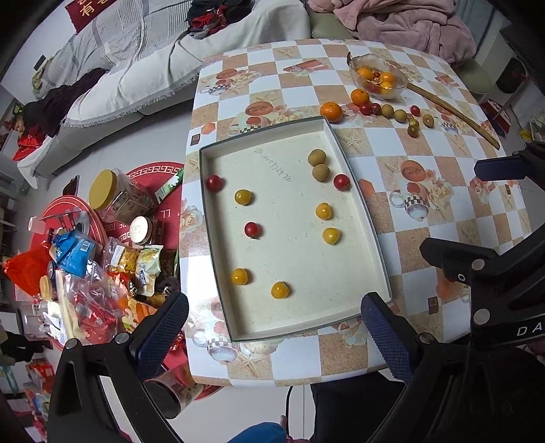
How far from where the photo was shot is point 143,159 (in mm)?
1061

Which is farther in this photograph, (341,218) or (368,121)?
(368,121)

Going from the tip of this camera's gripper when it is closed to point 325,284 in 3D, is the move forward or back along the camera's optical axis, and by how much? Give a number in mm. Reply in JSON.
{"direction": "forward", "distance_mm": 136}

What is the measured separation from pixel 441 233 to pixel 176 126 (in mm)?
1354

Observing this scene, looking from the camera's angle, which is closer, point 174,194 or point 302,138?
point 302,138

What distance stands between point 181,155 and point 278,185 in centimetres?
95.1

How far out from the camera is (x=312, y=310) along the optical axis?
261 mm

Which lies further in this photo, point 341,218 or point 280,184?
point 280,184

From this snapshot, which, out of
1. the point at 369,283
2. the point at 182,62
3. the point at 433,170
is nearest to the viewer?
the point at 369,283

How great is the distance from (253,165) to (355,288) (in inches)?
9.30

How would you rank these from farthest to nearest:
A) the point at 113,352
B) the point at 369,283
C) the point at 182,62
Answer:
the point at 182,62
the point at 369,283
the point at 113,352

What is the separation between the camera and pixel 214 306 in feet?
0.92

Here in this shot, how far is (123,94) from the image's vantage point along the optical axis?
2.343 feet

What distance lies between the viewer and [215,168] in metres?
0.33

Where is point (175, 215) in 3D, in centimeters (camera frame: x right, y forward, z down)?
(-27.3, 53.6, -4.7)

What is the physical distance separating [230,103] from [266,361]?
457 millimetres

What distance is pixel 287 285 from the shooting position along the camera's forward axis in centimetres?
27.1

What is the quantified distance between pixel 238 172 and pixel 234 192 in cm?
3.5

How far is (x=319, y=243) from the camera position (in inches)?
10.95

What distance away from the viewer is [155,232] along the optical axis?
1.609ft

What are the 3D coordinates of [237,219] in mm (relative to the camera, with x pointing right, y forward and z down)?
(-53, 300, -19)

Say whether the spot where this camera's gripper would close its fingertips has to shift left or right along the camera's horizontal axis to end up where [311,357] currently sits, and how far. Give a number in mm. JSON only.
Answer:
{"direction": "right", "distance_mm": 50}

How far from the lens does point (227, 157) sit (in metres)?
0.33

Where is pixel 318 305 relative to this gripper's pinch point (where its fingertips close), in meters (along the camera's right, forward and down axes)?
(0.058, 0.131, 0.061)

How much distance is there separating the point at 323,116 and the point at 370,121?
0.10 m

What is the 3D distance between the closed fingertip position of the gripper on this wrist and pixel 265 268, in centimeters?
15.0

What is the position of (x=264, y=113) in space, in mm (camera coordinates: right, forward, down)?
(-19, 345, -220)
